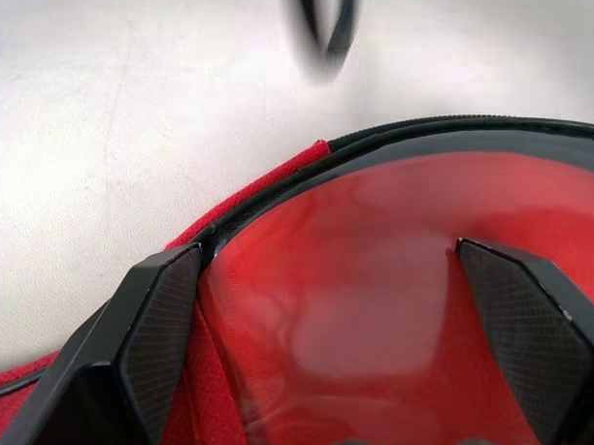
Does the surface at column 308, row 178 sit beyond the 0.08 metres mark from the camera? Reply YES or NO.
YES
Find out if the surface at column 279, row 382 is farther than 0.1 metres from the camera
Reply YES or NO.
NO
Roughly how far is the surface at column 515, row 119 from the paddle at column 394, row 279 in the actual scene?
0.067 metres
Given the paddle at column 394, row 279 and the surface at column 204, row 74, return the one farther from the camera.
the surface at column 204, row 74
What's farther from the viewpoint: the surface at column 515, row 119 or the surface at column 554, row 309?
the surface at column 515, row 119
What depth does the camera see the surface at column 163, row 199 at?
0.122 metres
